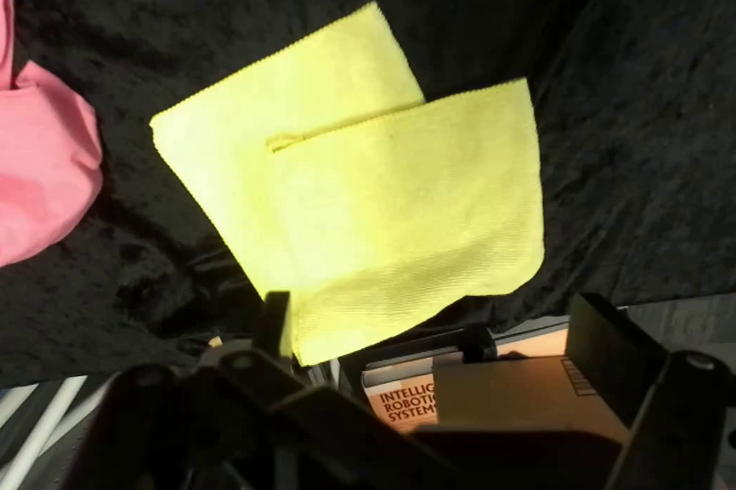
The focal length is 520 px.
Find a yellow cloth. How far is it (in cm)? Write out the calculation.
Position in the image: (364, 190)
Edges: (233, 253), (529, 102)
Size in pixels = sqrt((529 - 233)^2 + (253 - 102)^2) = 332 px
Actual size: about 20.3 cm
Depth = focal length * actual size / size in pixels = 520 * 20.3 / 332 = 31.8 cm
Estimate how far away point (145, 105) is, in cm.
31.2
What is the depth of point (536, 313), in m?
0.38
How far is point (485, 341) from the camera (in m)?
0.90
